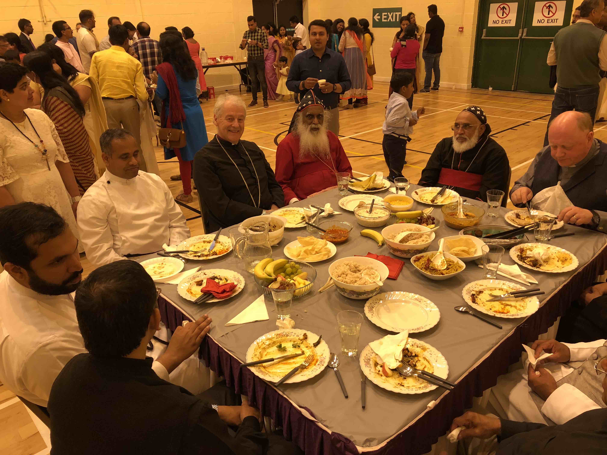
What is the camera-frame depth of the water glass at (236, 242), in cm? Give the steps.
Edges: (235, 225), (240, 258)
Actual size across the view ≈ 19.5 cm
Apparent size = √((240 − 235)² + (258 − 225)²) = 33 px
Focal length ≈ 420 px
Depth = focal length × actual size / apparent size = 420 × 19.5 / 33 = 248.2 cm
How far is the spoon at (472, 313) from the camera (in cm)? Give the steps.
Edges: (454, 306), (502, 327)
Actual size across the view ≈ 22.4 cm
Apparent size = √((502 − 454)² + (327 − 306)²) = 52 px
Depth = focal length × actual size / apparent size = 420 × 22.4 / 52 = 180.9 cm
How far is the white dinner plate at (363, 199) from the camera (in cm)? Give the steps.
Edges: (339, 206), (382, 197)
Actual size across the view ≈ 31.0 cm
Apparent size = √((382 − 339)² + (206 − 197)²) = 44 px
Depth = focal length × actual size / apparent size = 420 × 31.0 / 44 = 295.9 cm
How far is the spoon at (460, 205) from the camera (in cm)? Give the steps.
Edges: (461, 196), (461, 218)
Actual size across the view ≈ 13.7 cm
Apparent size = 218 − 196 = 22 px
Depth = focal length × actual size / apparent size = 420 × 13.7 / 22 = 261.5 cm
